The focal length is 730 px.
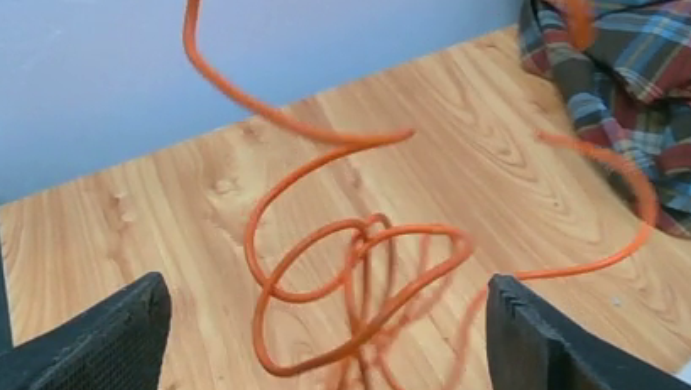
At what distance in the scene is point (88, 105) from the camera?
596mm

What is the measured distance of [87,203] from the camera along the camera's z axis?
1.828 ft

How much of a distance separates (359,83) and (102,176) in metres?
0.224

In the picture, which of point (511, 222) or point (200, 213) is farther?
point (200, 213)

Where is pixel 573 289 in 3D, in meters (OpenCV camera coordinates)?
(0.145, 0.060, 0.458)

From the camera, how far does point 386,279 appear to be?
1.573ft

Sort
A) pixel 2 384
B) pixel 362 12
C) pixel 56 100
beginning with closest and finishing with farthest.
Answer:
pixel 2 384
pixel 56 100
pixel 362 12

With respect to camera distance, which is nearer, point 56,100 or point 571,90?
point 571,90

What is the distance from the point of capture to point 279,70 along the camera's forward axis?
0.644 meters

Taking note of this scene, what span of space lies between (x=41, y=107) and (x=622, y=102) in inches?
17.77

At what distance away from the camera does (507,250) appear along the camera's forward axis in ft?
1.592

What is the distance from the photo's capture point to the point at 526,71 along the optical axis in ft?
2.007

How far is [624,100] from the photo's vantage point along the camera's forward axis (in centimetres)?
54.5

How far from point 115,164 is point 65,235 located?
0.247 feet

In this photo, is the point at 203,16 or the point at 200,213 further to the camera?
the point at 203,16

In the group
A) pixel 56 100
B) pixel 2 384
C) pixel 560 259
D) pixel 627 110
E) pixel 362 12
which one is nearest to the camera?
pixel 2 384

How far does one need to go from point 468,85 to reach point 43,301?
1.207 ft

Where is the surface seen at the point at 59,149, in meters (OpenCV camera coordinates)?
(-0.238, -0.038, 0.611)

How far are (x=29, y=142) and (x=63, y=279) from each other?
0.485ft

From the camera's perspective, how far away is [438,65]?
632 millimetres

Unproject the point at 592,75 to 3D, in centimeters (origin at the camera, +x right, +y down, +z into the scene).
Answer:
(18.8, -9.1, 54.9)

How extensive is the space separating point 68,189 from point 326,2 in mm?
261

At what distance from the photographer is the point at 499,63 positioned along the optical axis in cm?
62.3
